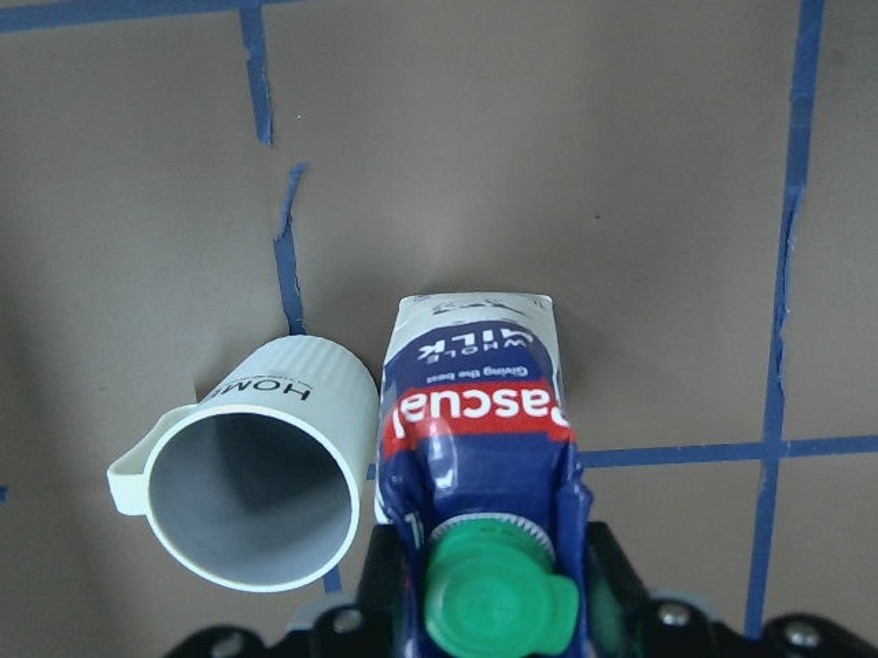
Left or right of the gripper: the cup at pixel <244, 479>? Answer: Left
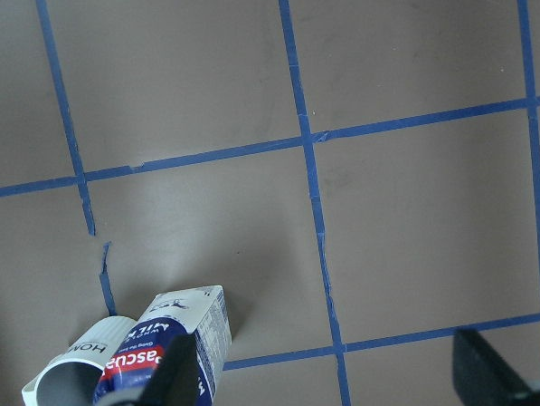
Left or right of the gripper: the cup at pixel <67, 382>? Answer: Left
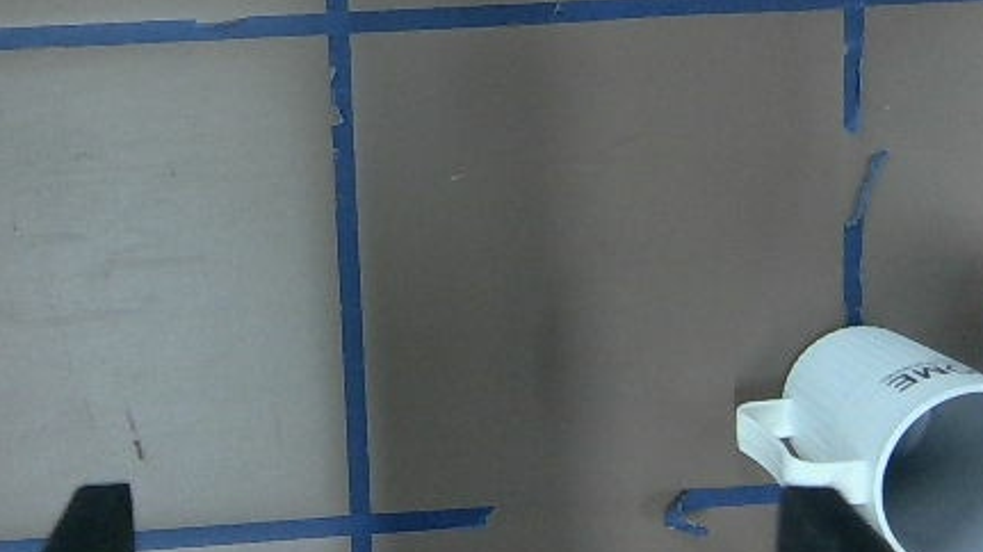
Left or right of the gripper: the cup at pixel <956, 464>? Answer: Right
